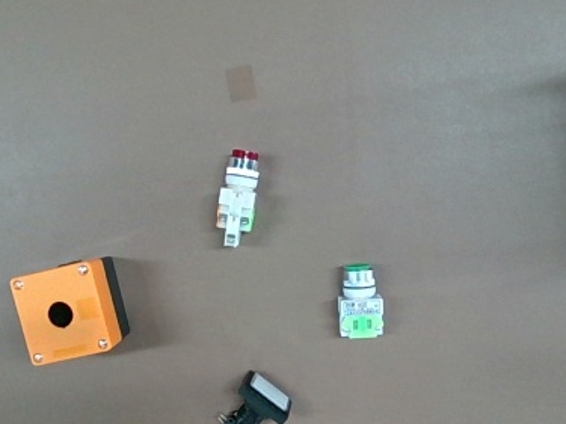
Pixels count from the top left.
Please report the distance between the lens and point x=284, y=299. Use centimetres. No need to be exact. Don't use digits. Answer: Fifty-four centimetres.
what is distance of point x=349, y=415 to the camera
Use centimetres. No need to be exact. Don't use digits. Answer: Fifty-four centimetres.
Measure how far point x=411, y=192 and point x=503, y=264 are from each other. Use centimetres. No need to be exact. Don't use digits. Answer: Eleven centimetres.
